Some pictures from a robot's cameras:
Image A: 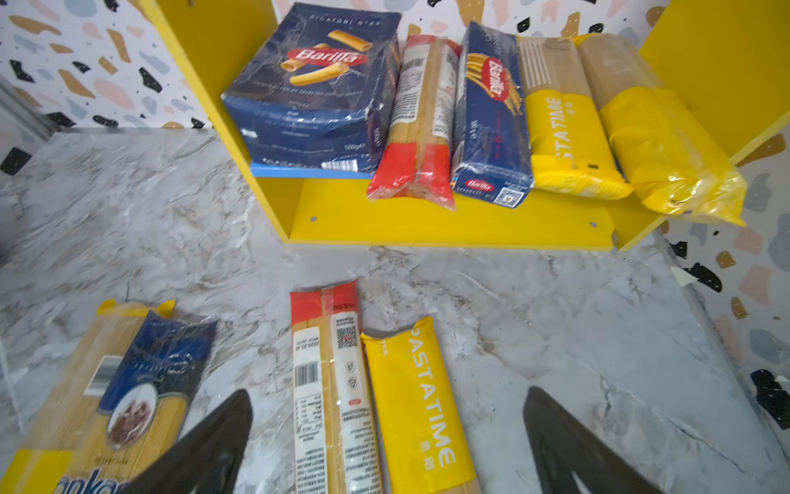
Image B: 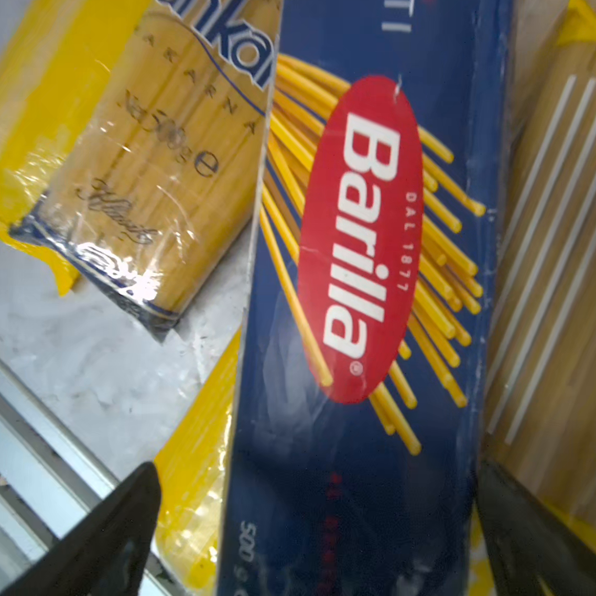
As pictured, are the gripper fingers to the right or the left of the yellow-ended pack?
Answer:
right
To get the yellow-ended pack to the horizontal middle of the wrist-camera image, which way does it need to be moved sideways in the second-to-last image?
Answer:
left
